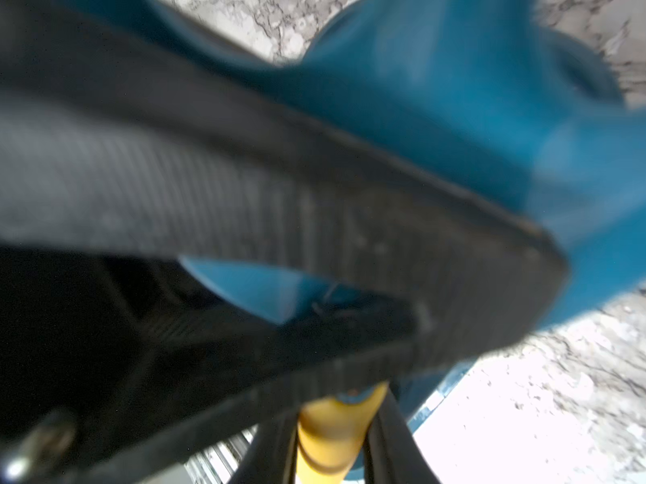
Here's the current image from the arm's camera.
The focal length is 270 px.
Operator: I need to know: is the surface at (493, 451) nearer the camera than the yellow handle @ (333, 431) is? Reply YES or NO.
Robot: NO.
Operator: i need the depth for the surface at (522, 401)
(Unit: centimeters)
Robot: Approx. 16.5 centimeters.
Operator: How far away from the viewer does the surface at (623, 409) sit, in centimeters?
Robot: Approx. 14.1 centimeters.
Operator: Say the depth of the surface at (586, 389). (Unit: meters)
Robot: Approx. 0.149 meters.
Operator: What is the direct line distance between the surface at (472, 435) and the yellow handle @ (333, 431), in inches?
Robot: Approx. 7.0 inches.
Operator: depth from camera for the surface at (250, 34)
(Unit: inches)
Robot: Approx. 11.1 inches.
